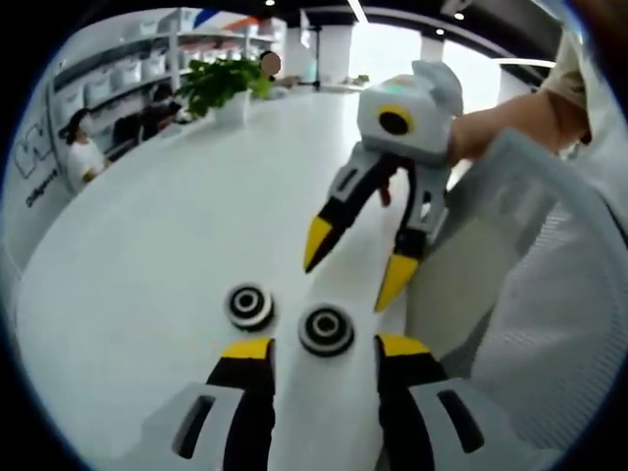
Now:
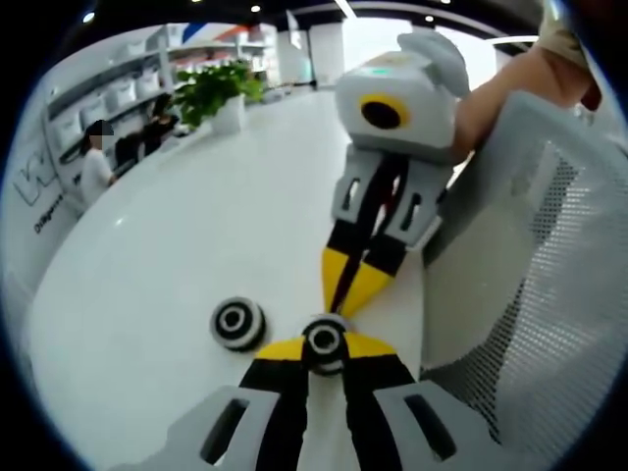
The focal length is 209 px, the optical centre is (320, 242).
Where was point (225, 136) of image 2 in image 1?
[229, 128]
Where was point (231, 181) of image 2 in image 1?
[237, 173]
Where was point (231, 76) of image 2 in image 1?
[241, 70]
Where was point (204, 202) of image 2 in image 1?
[211, 192]
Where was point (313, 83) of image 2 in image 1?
[316, 84]
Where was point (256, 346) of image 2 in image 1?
[264, 328]
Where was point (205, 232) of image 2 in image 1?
[213, 220]
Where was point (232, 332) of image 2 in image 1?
[245, 312]
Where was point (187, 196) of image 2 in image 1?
[193, 184]
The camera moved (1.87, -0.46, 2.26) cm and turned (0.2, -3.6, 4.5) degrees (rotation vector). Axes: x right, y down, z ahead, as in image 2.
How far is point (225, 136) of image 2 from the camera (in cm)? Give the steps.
In image 1: (229, 128)
Lens distortion: too large to triangulate
Depth by eye ~ 60.7 cm
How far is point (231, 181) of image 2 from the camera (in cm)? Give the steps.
In image 1: (237, 173)
Lens distortion: too large to triangulate
Depth by eye ~ 33.4 cm
